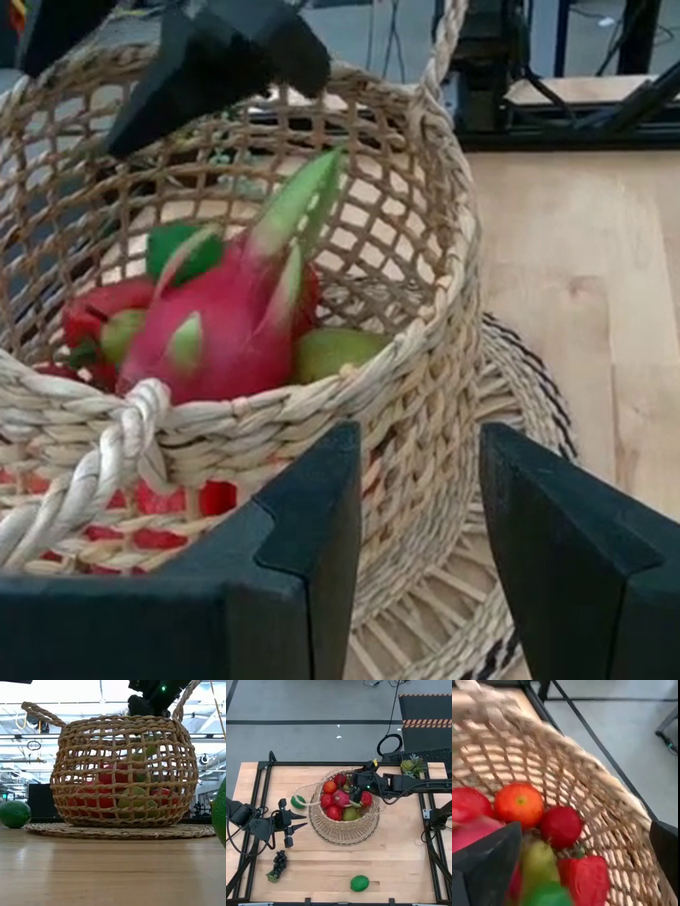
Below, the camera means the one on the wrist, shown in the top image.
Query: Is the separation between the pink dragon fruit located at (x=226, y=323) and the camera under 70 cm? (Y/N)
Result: Y
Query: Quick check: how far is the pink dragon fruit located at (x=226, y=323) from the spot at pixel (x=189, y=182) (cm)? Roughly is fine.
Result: 20
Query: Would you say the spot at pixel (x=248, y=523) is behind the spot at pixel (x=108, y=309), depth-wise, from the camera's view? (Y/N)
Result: N
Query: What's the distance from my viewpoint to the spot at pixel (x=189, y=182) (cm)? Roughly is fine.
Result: 47
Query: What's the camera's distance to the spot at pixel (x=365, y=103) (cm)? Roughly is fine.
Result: 34
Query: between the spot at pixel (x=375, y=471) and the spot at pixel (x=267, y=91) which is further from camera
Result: spot at pixel (x=267, y=91)
